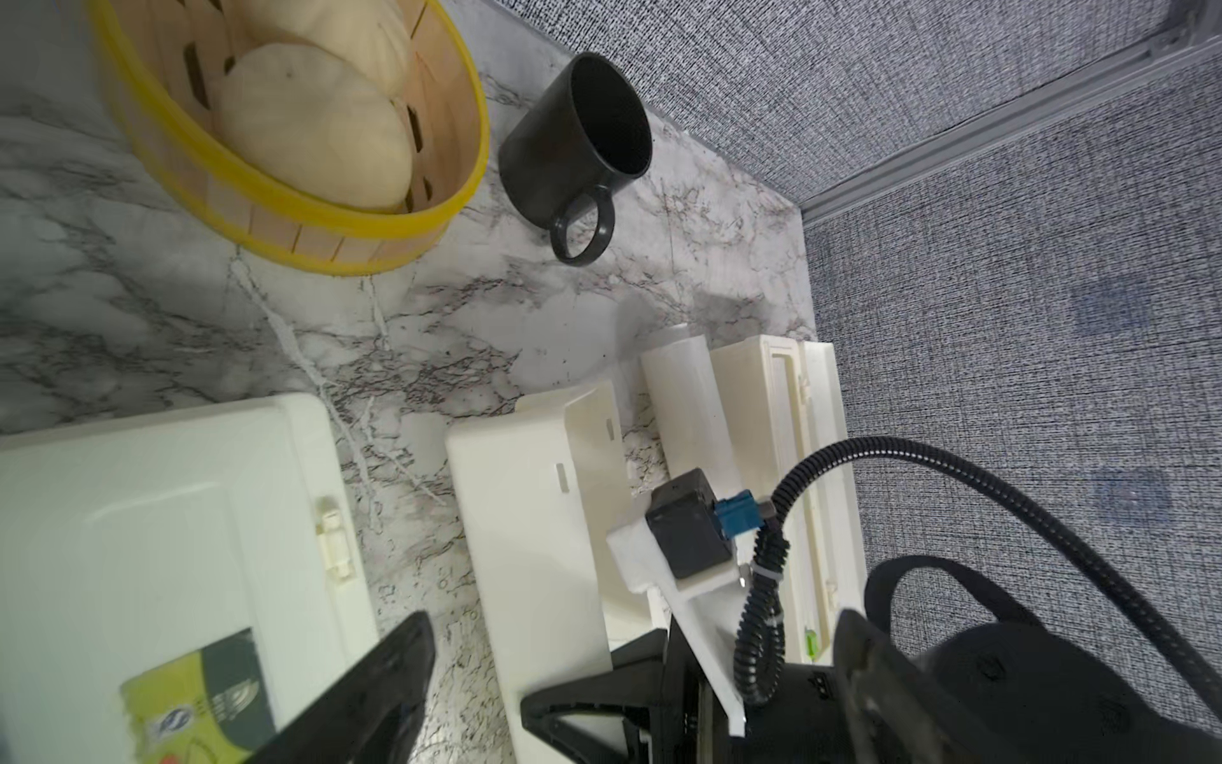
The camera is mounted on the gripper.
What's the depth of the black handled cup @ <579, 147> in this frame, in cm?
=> 27.8 centimeters
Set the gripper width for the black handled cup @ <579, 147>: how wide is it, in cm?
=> 8.0 centimeters
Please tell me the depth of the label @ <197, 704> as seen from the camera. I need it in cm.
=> 13.4 centimeters
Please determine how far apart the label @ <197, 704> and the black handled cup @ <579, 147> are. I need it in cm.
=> 30.0 centimeters
